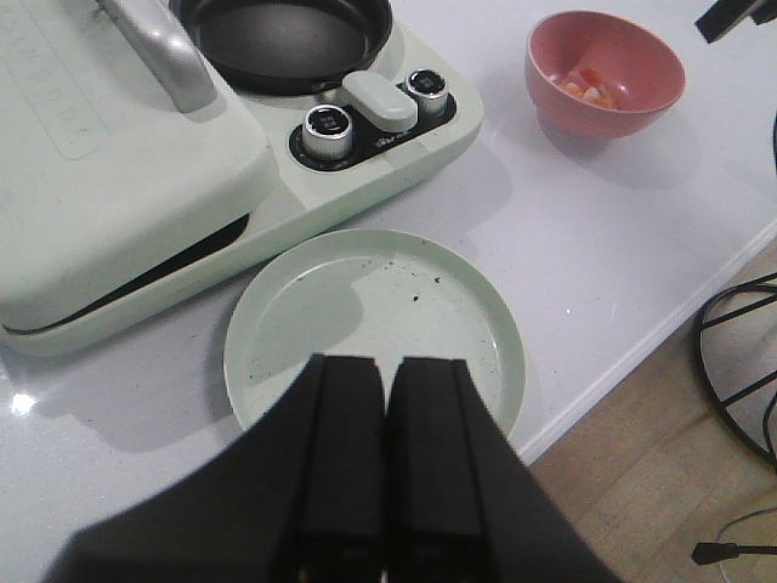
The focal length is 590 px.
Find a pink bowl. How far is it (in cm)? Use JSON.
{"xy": [578, 47], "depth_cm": 55.5}
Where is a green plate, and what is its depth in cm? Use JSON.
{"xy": [386, 296], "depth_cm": 40.9}
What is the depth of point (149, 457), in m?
0.337
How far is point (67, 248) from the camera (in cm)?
28.8
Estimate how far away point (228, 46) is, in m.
0.460
